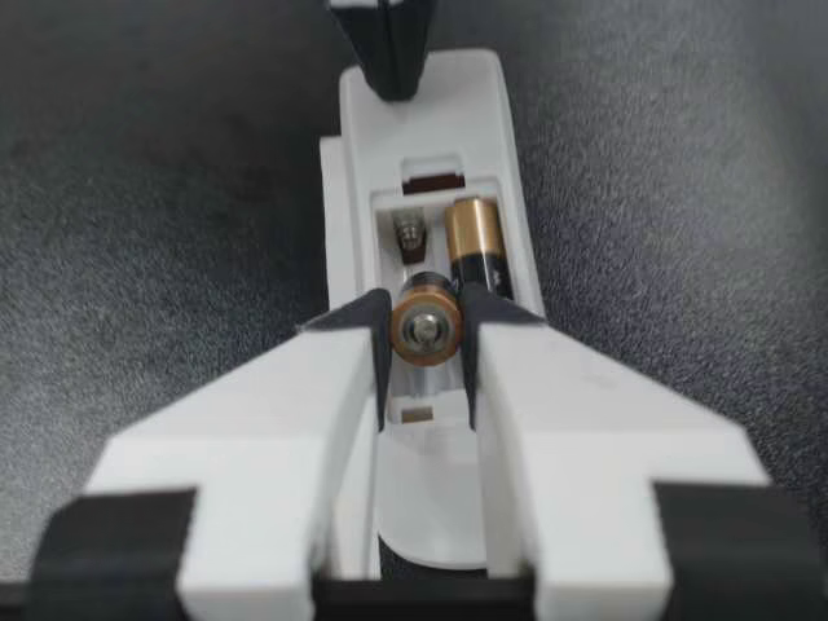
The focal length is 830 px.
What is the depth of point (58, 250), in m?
0.236
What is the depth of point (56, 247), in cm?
23.7
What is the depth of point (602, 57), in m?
0.253
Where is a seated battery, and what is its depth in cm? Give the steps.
Pixel: (478, 252)
Edge pixels: (449, 254), (503, 245)
Apparent span = sqrt((503 - 449)^2 + (254 - 245)^2) = 55 px
Actual span: about 1.3 cm
Distance from the camera = focal length * actual span / apparent span = 830 * 1.3 / 55 = 19.6 cm
